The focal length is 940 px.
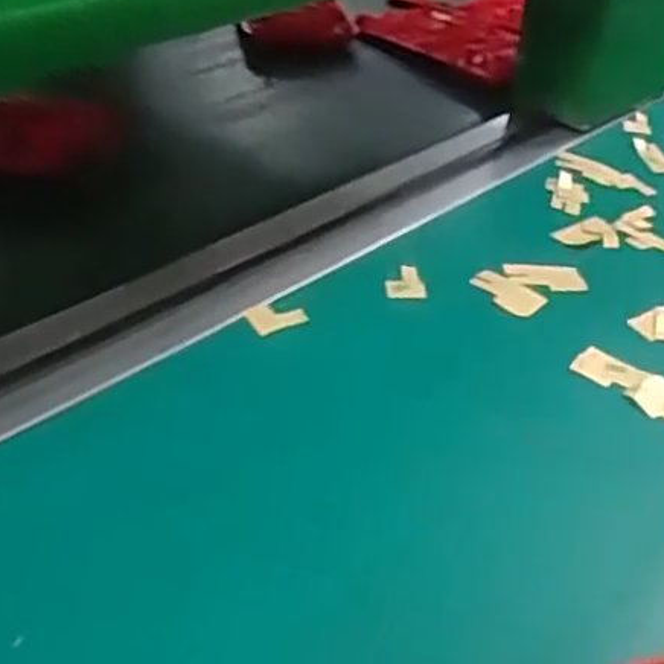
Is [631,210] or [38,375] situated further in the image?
[631,210]

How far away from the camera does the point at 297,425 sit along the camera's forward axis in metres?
0.289

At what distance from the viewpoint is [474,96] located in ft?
1.569

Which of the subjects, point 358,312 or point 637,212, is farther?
point 637,212

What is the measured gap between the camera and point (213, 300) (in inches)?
12.43

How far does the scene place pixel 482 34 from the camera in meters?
0.526

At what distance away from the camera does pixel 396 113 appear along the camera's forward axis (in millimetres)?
494

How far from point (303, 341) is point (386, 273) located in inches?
1.84

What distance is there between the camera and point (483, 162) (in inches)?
16.19

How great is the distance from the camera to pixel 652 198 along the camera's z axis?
0.399 metres

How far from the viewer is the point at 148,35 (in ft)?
0.785

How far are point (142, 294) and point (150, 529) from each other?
95 mm

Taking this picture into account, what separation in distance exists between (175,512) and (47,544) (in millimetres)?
35

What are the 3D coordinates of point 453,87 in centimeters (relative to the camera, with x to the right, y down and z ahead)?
(6.2, -12.4, 49.1)

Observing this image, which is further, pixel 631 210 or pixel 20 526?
pixel 631 210

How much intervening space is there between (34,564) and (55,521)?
0.049ft

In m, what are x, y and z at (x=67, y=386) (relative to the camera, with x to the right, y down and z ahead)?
(-0.078, 0.016, 0.276)

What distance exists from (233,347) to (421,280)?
0.250 feet

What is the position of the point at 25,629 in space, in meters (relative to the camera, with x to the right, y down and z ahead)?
(-0.069, 0.067, 0.208)

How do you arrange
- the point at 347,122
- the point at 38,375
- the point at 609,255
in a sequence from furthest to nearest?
the point at 347,122
the point at 609,255
the point at 38,375

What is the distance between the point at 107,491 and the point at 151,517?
0.046 feet

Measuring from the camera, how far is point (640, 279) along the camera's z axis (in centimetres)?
34.9

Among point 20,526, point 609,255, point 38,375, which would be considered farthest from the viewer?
point 609,255
